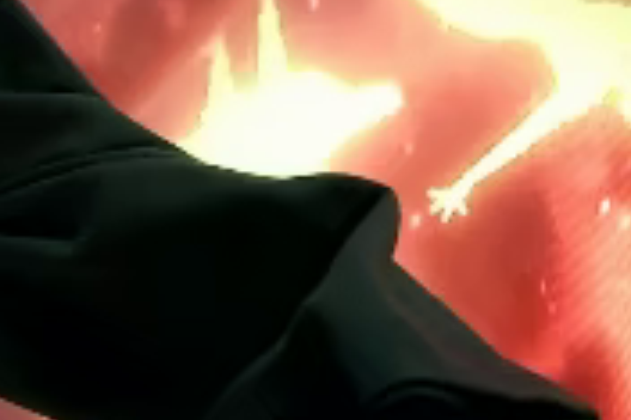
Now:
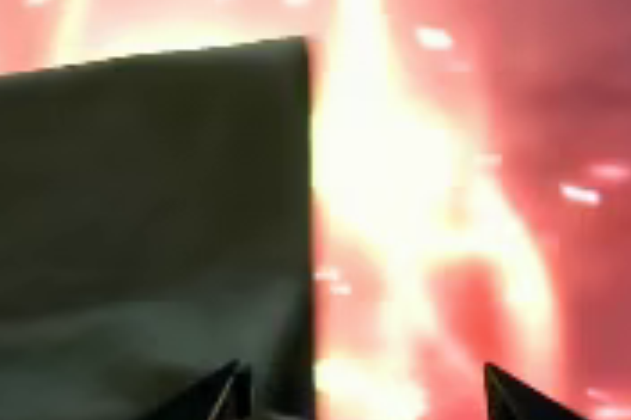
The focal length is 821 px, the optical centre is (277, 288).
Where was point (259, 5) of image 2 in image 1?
out of view
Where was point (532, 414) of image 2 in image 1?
on the gripper
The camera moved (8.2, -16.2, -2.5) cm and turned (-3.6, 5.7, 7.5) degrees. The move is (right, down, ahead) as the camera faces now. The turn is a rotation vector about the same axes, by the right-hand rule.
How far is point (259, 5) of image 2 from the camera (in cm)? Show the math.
Match in image 1: out of view, so can't triangulate
Depth by eye ~ 31.4 cm
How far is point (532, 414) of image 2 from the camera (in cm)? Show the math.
Match in image 1: it moves with the camera, so can't triangulate
Depth by eye ~ 13.8 cm
